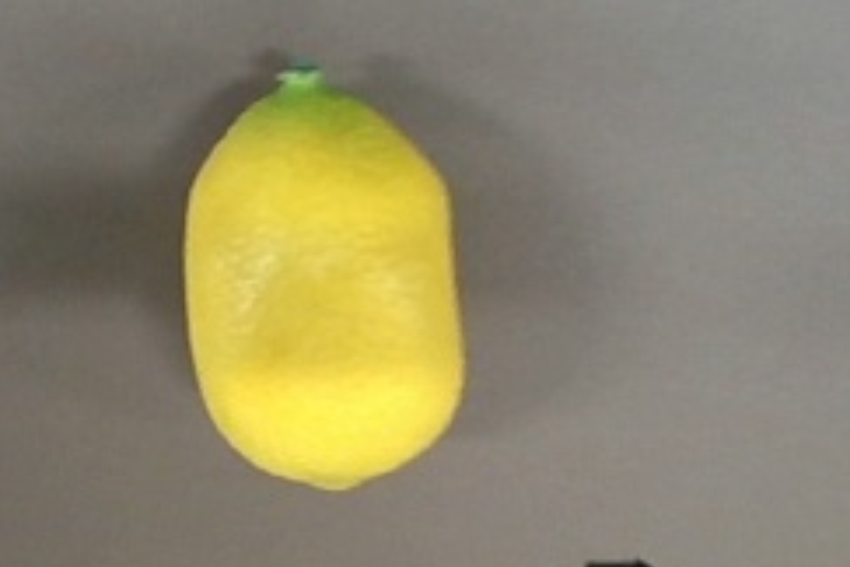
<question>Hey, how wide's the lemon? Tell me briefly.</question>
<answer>About 5.5 centimetres across.</answer>
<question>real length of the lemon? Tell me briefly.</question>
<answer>I make the lemon about 9.1 centimetres.</answer>
